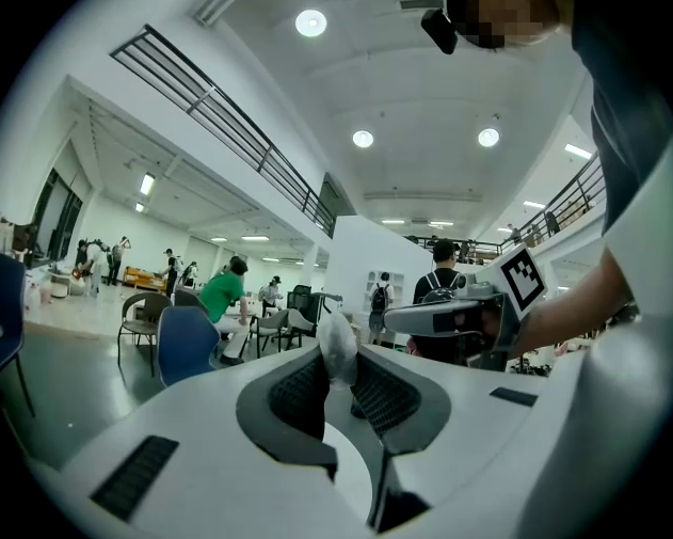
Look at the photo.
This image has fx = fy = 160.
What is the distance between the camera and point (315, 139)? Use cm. 371.6 centimeters.
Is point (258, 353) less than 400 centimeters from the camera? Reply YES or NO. YES.
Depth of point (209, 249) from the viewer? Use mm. 5678 millimeters.
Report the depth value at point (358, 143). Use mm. 3776 millimeters.
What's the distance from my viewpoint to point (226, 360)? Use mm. 1649 millimeters.
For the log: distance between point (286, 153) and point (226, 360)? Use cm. 420.0 centimeters.
